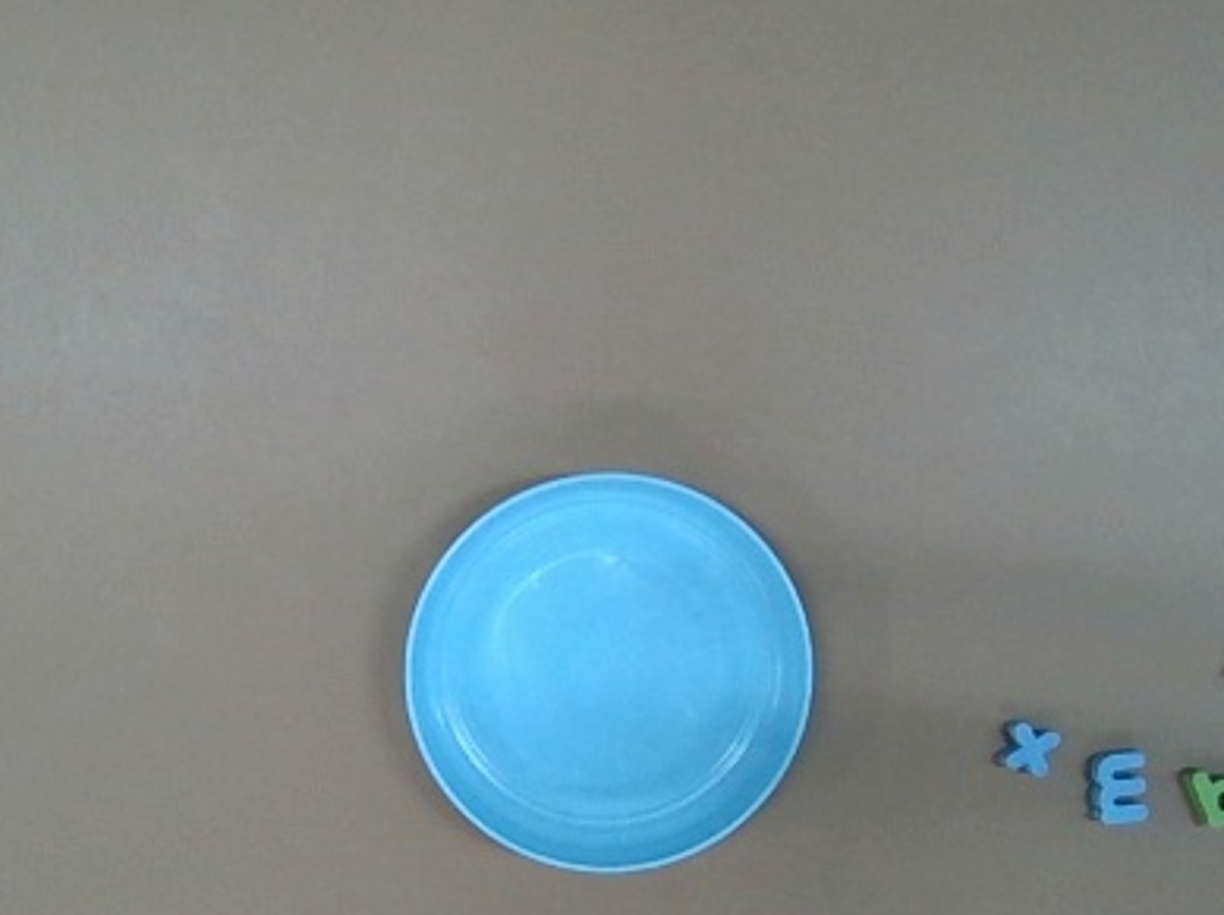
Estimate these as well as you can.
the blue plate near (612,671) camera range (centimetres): 61.9
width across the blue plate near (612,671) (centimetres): 20.0
